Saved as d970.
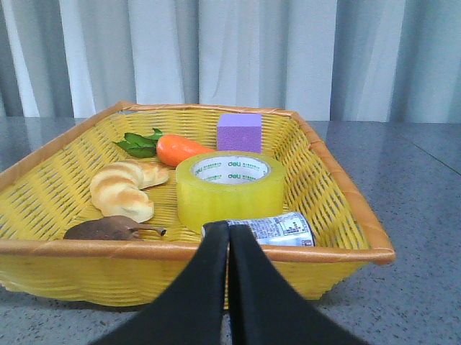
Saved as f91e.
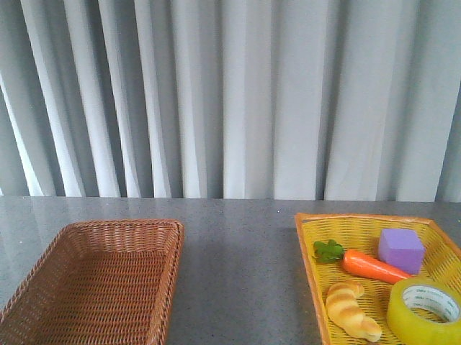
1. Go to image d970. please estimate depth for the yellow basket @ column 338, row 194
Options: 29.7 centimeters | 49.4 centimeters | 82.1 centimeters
29.7 centimeters
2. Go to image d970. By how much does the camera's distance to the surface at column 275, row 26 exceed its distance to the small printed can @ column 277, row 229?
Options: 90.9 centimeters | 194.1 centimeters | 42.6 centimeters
42.6 centimeters
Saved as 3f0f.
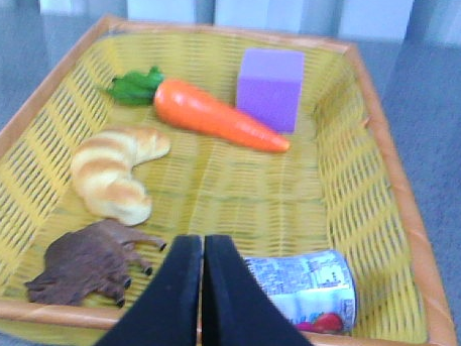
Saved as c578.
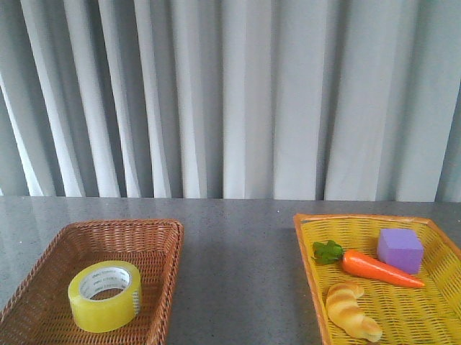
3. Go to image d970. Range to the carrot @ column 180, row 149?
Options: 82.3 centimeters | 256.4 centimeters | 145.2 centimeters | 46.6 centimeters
46.6 centimeters
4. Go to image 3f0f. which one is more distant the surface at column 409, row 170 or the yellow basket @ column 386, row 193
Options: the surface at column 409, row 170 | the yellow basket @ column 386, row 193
the surface at column 409, row 170
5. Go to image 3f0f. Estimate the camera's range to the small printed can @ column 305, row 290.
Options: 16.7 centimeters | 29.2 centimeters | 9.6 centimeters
29.2 centimeters
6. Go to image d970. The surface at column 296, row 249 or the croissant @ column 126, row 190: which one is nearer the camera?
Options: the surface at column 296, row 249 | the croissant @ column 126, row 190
the surface at column 296, row 249
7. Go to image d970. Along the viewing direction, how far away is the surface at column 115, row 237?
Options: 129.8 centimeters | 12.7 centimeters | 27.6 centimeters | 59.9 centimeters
27.6 centimeters
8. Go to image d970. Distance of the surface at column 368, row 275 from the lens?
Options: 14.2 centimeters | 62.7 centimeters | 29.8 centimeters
29.8 centimeters
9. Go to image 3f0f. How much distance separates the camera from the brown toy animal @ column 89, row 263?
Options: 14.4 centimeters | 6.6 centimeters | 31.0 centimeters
31.0 centimeters
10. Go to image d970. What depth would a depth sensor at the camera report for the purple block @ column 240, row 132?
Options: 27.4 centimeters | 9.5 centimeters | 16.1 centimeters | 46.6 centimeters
46.6 centimeters
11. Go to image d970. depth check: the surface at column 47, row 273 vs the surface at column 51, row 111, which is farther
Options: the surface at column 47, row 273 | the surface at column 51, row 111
the surface at column 51, row 111
